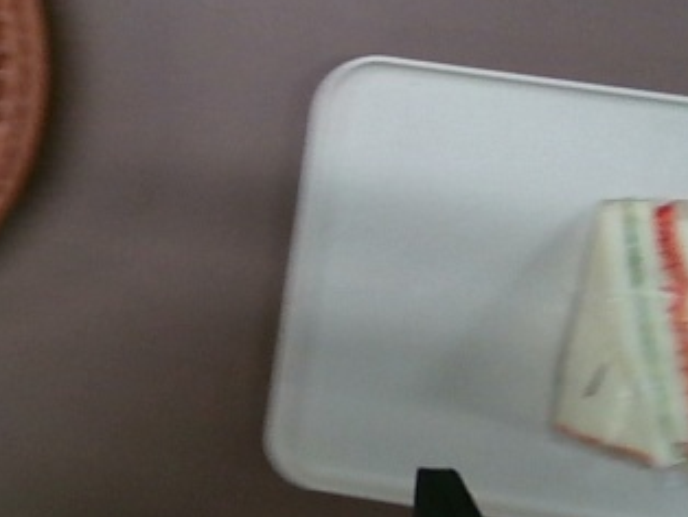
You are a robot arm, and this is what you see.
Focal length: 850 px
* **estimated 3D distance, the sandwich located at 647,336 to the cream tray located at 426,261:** 12 centimeters.
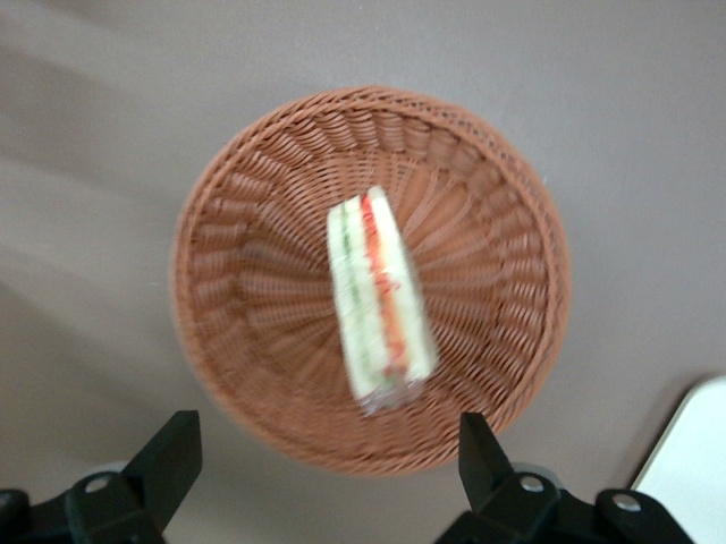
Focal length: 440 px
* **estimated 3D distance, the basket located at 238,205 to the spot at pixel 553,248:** 23 centimeters.
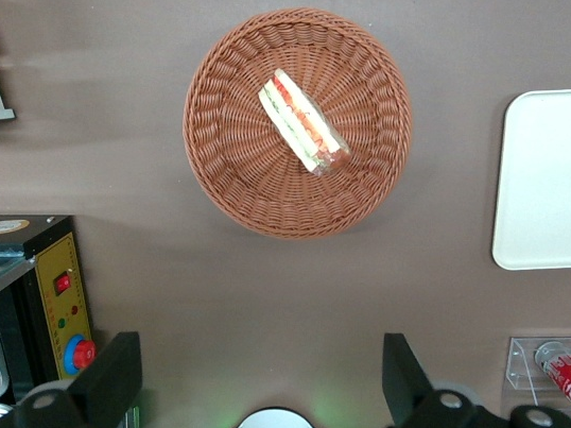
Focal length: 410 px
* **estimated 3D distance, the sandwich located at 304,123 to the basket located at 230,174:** 16 centimeters.
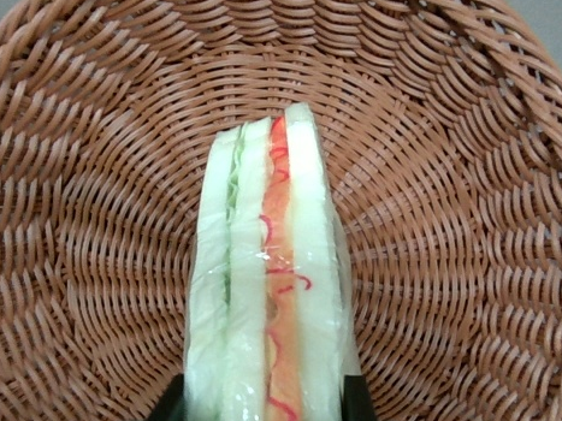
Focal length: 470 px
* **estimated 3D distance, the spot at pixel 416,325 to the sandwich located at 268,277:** 11 centimeters.
